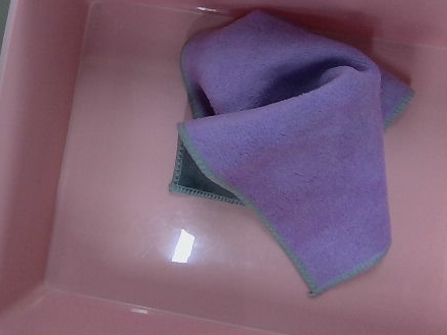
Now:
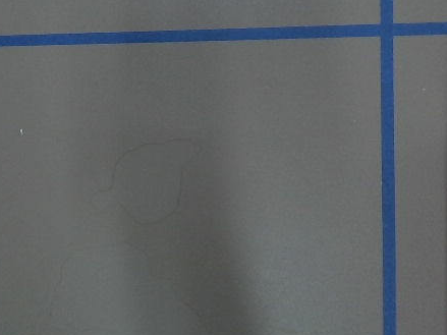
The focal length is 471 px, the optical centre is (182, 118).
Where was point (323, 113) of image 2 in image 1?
out of view
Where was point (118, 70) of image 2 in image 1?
out of view
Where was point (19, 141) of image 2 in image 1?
out of view
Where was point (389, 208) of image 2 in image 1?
hidden
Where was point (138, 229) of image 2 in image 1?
out of view
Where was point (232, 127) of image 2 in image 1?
out of view
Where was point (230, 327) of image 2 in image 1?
out of view
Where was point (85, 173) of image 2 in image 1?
out of view
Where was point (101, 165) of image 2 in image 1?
out of view
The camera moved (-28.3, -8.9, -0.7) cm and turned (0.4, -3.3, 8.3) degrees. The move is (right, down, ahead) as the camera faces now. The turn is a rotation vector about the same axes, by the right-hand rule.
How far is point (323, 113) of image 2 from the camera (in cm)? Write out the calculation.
Same point in image 1: out of view, so can't triangulate
Estimated depth: about 38.6 cm
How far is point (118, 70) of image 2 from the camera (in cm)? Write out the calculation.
Same point in image 1: out of view, so can't triangulate
Estimated depth: about 41.3 cm
